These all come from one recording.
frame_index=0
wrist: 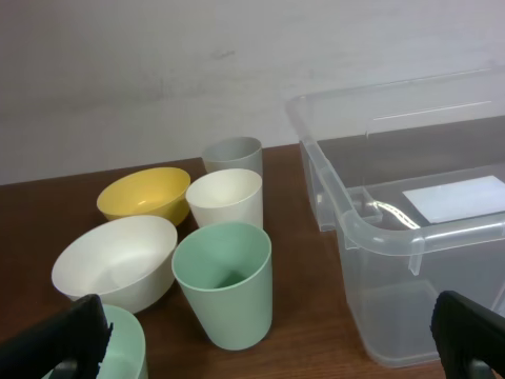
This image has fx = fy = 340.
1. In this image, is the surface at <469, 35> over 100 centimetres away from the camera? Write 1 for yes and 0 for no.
0
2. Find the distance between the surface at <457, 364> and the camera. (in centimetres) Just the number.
8.1
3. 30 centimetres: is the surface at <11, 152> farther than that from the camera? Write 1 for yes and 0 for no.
1
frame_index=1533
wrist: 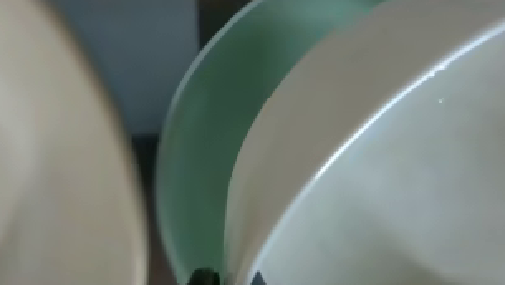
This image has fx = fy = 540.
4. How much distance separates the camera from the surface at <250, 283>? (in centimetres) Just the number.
8.4
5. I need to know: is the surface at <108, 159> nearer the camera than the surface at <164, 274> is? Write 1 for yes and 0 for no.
1
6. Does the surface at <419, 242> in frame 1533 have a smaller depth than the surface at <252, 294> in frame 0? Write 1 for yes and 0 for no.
1
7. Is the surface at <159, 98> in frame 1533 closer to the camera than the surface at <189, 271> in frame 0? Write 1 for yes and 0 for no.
1
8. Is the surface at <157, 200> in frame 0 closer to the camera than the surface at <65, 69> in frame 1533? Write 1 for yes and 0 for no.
0
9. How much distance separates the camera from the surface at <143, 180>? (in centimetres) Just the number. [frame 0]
49.2
